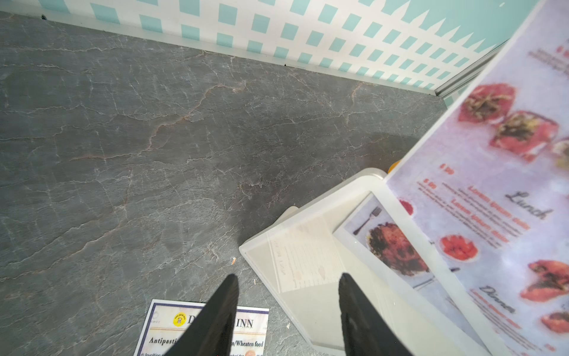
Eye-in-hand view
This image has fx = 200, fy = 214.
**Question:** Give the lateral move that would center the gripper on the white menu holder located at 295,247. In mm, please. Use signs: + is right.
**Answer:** +9

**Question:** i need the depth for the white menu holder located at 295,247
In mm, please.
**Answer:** 199

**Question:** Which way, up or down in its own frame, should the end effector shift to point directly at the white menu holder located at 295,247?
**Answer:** down

